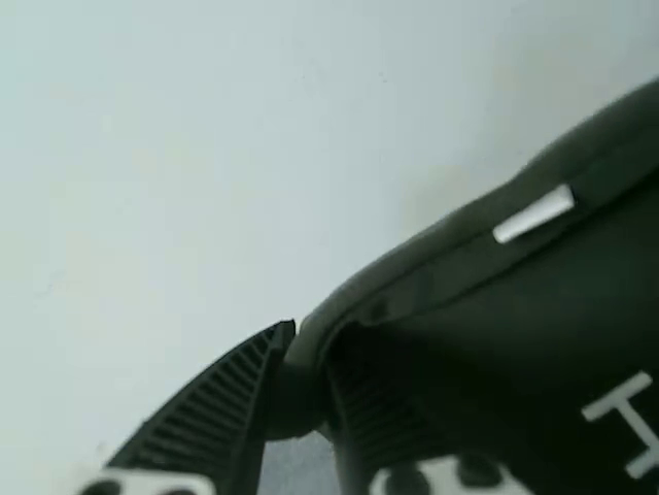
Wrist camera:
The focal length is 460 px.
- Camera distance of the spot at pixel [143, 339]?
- approx. 0.303 m
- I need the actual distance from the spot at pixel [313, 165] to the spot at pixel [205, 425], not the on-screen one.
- approx. 0.178 m
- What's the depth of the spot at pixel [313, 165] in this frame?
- approx. 0.250 m
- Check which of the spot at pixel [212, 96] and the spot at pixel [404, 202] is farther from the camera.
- the spot at pixel [404, 202]
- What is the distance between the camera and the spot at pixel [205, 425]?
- approx. 0.090 m
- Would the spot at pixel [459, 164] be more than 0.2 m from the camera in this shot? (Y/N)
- Y
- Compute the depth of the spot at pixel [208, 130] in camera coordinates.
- approx. 0.234 m
